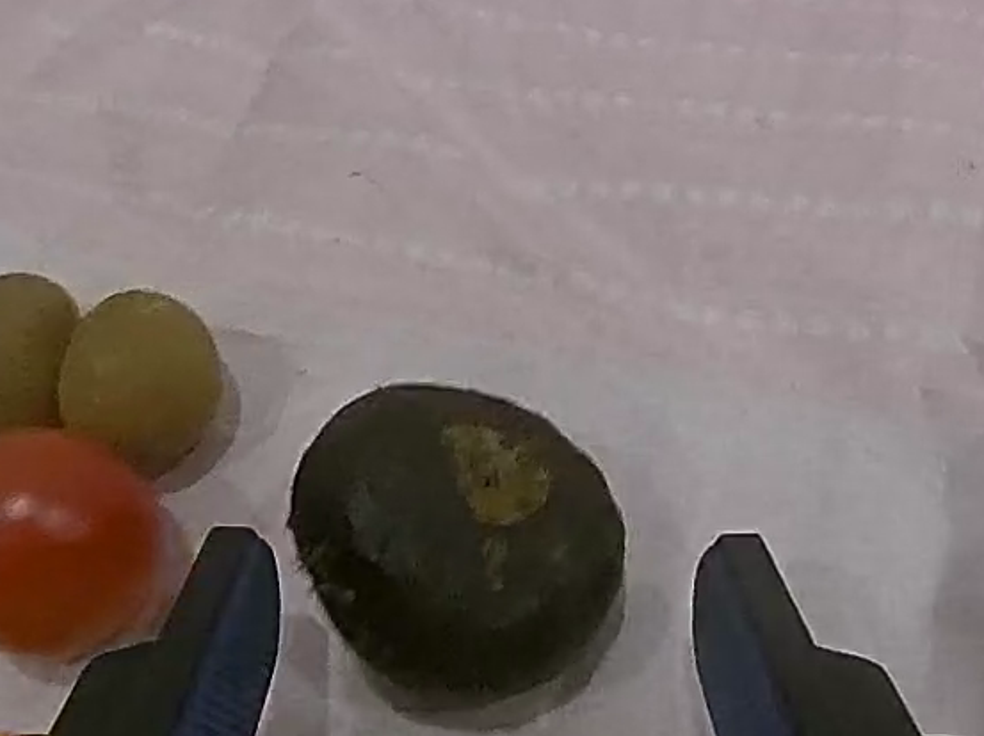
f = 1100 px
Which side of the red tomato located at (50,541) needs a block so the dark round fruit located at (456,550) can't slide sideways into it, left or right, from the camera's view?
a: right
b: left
a
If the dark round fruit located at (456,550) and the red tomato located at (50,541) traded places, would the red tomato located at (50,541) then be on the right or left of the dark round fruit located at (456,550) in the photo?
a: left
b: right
b
